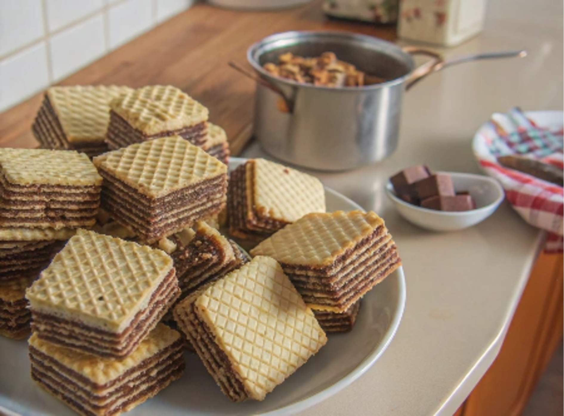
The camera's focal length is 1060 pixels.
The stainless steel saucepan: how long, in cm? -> It comes to about 25.4 cm.
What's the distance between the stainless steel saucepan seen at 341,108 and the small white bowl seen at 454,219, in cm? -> I'd say 14.0 cm.
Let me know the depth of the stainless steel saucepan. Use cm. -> Somewhere near 94.2 cm.
